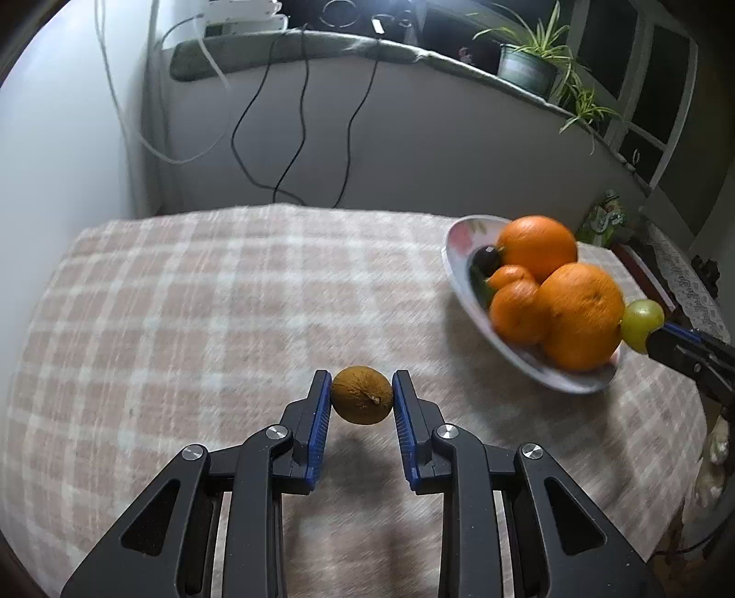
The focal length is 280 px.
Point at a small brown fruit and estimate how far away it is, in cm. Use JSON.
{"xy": [362, 394], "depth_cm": 10.9}
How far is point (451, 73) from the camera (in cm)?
36.5
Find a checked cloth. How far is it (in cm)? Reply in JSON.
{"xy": [184, 298], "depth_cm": 16.3}
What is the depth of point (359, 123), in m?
0.422
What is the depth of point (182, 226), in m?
0.208
